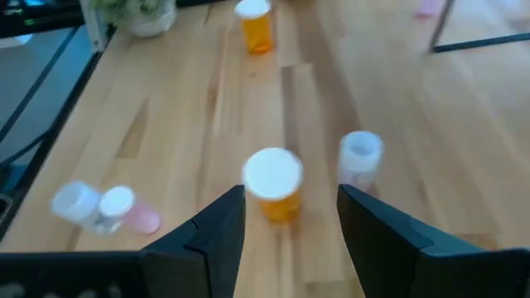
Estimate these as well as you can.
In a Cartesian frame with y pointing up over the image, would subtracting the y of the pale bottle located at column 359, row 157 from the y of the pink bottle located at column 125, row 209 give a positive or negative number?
Negative
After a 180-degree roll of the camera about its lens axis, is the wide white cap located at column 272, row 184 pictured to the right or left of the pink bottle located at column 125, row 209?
Left
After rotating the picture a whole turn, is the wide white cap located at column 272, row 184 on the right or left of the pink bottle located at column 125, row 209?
Right
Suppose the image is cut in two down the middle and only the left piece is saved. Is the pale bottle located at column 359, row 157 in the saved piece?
No
